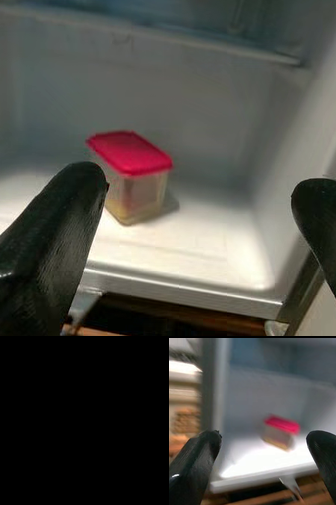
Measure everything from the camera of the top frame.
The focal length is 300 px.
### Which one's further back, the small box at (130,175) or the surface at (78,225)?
small box at (130,175)

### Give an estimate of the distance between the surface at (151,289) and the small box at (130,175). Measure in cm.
10.1

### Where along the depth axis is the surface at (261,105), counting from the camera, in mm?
364

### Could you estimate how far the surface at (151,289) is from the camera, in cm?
26.4

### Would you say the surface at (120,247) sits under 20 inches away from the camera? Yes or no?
Yes.

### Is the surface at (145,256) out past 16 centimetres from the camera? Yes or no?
Yes.

